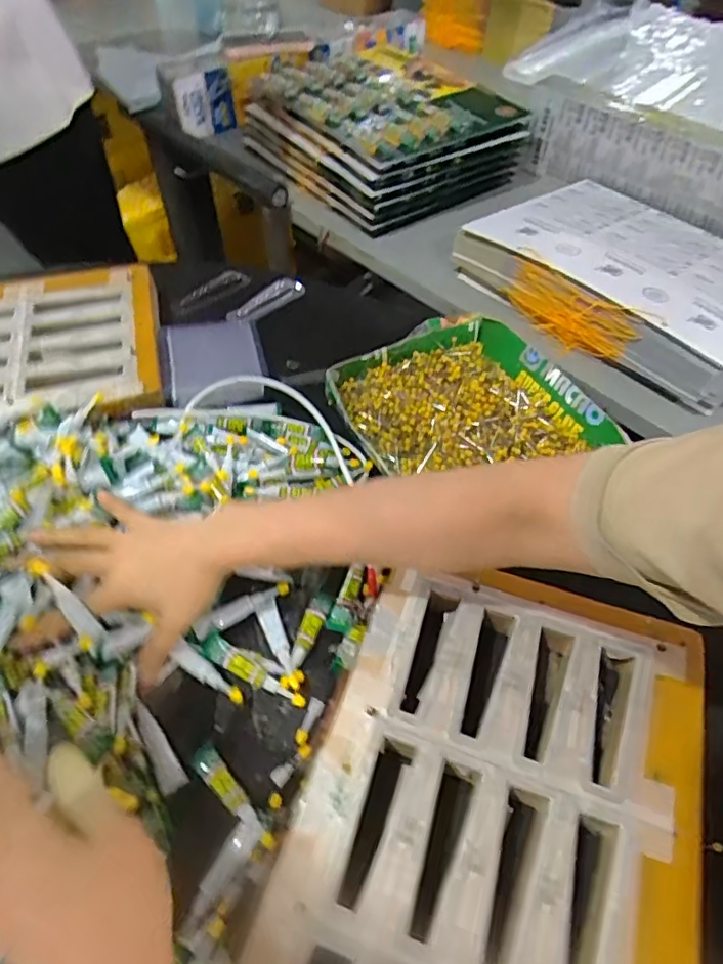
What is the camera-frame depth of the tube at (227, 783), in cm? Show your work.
Edge pixels: (203, 745), (258, 822)
Actual size across the line of sight ~ 6.1 cm
Apparent size = sqrt((258 - 203)**2 + (822 - 745)**2) = 95 px
Focal length ~ 590 px
Depth = focal length * actual size / apparent size = 590 * 6.1 / 95 = 37.9 cm
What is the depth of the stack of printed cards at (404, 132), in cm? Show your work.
Edge pixels: (260, 77), (496, 190)
Actual size across the line of sight ~ 39.2 cm
Apparent size = sqrt((496 - 260)**2 + (190 - 77)**2) = 262 px
Depth = focal length * actual size / apparent size = 590 * 39.2 / 262 = 88.3 cm
